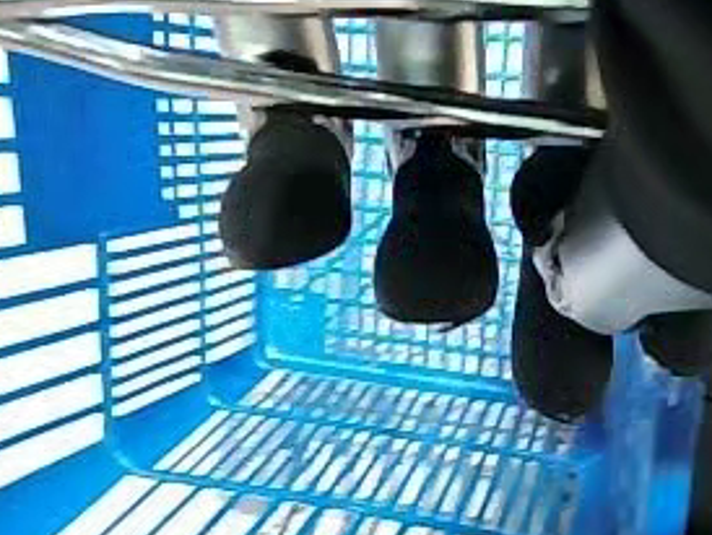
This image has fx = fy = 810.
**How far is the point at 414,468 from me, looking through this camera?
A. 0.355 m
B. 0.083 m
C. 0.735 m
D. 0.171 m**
A

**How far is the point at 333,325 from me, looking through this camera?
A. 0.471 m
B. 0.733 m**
A

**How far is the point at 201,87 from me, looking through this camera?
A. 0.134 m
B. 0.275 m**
A

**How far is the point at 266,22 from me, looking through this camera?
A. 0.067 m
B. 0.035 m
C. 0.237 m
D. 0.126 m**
D

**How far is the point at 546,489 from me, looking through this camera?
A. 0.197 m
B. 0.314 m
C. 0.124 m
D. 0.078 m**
B

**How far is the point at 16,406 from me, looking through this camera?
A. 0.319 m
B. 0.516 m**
A

